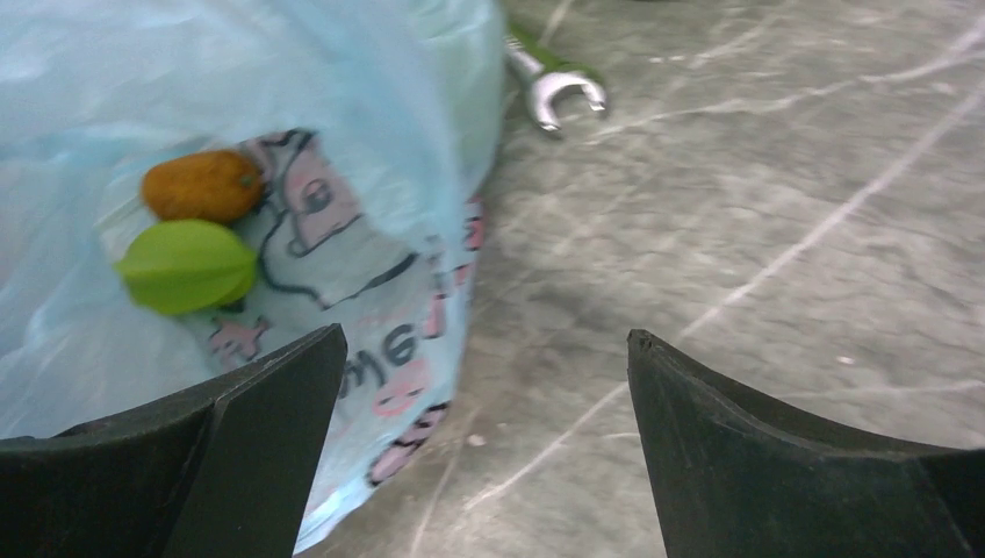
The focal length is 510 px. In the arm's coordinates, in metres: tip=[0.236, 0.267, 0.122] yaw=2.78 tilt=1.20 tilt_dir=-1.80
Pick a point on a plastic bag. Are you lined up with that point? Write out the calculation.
Plastic bag: at (145, 81)
Where the gripper would land if it went straight down: (562, 380)
Error right in the image ≈ -0.091 m
Error up in the image ≈ 0.076 m
Image right, in the arm's axes = (cos(yaw), sin(yaw)) = (cos(2.78), sin(2.78)) = (-0.935, 0.354)
Image up, in the arm's axes = (-sin(yaw), cos(yaw)) = (-0.354, -0.935)
Move = error right * image right + error up * image up = -0.091 * (-0.935, 0.354) + 0.076 * (-0.354, -0.935) = (0.058, -0.103) m
New position = tip + move = (0.236, 0.267) + (0.058, -0.103) = (0.294, 0.164) m
Length of the move = sqrt(0.058^2 + (-0.103)^2) = 0.118 m
Lined up (within 0.02 m)? 0.118 >= 0.02, so no
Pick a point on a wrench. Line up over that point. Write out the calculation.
Wrench: at (548, 74)
Where the gripper would land if it went straight down: (562, 380)
Error right in the image ≈ 0.000 m
Error up in the image ≈ 0.174 m
Image right, in the arm's axes = (cos(yaw), sin(yaw)) = (cos(2.78), sin(2.78)) = (-0.935, 0.354)
Image up, in the arm's axes = (-sin(yaw), cos(yaw)) = (-0.354, -0.935)
Move = error right * image right + error up * image up = 0.000 * (-0.935, 0.354) + 0.174 * (-0.354, -0.935) = (-0.062, -0.163) m
New position = tip + move = (0.236, 0.267) + (-0.062, -0.163) = (0.174, 0.104) m
Length of the move = sqrt((-0.062)^2 + (-0.163)^2) = 0.174 m
Lined up already (within 0.02 m)? 0.174 >= 0.02, so no
